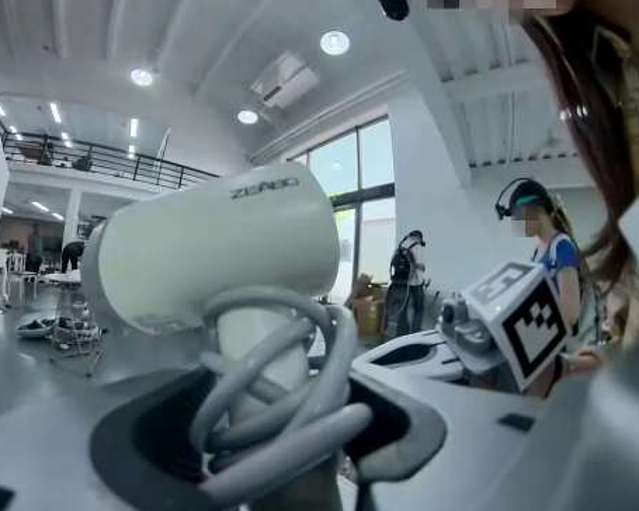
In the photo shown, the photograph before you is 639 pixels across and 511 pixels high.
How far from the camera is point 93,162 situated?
323.1 centimetres

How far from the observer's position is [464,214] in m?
3.02

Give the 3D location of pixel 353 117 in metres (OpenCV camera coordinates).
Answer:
(0.871, -3.122, 4.404)

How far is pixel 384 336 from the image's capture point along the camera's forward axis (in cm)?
289.8

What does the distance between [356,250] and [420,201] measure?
1.65m

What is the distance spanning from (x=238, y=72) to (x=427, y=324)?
21.995 ft

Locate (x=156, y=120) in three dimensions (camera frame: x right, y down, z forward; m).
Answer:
(-4.416, -3.992, 4.258)

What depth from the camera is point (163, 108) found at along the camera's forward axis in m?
4.29

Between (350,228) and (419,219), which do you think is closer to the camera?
(419,219)

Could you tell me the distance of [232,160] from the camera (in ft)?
20.16

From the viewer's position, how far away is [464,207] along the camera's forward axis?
9.902 feet

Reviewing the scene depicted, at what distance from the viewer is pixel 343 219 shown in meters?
4.88

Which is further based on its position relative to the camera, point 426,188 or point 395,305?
point 426,188

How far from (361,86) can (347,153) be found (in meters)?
1.56

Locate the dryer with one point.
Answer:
(212, 250)

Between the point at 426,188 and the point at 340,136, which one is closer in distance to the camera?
the point at 426,188

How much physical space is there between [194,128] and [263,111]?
2.18m

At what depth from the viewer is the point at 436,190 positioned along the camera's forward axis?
3.30m
